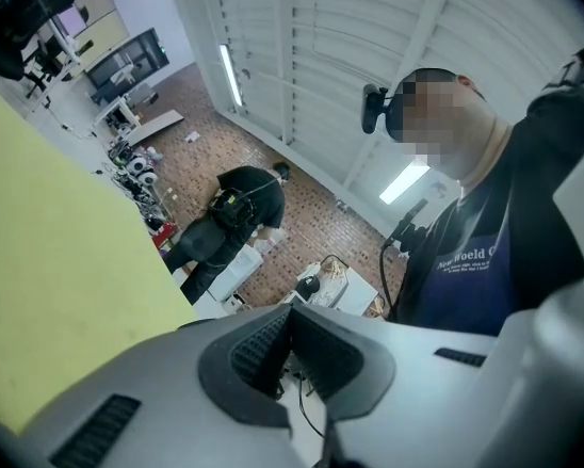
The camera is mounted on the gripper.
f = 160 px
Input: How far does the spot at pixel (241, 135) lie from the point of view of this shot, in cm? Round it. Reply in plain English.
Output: The spot at pixel (241, 135) lies at roughly 308 centimeters from the camera.
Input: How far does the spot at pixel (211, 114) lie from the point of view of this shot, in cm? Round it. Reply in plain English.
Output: The spot at pixel (211, 114) lies at roughly 329 centimeters from the camera.
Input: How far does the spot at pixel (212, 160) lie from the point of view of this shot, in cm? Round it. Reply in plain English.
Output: The spot at pixel (212, 160) lies at roughly 289 centimeters from the camera.
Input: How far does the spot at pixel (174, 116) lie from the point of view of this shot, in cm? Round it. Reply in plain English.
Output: The spot at pixel (174, 116) lies at roughly 317 centimeters from the camera.
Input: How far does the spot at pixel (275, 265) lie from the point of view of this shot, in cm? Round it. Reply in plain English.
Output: The spot at pixel (275, 265) lies at roughly 238 centimeters from the camera.
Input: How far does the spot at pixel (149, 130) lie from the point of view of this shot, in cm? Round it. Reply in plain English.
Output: The spot at pixel (149, 130) lies at roughly 283 centimeters from the camera.
